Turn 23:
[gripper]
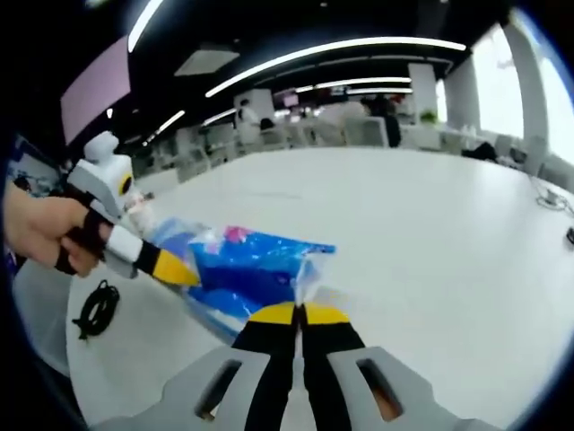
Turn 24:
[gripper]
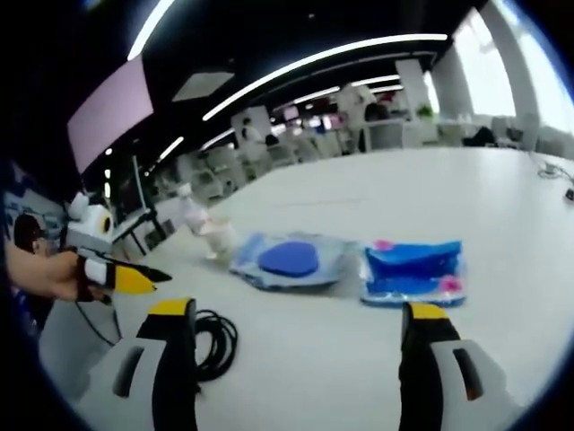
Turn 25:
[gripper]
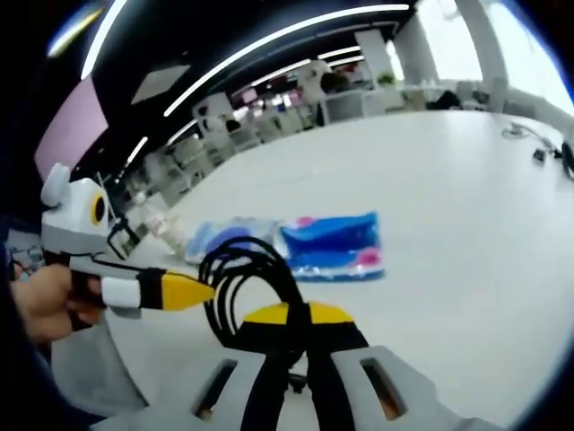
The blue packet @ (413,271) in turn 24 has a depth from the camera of 0.19 m.
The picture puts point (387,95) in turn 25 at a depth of 2.25 m.
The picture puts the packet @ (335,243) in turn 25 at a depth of 0.23 m.
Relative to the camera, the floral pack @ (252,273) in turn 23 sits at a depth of 0.13 m.
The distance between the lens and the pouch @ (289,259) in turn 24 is 0.30 m.
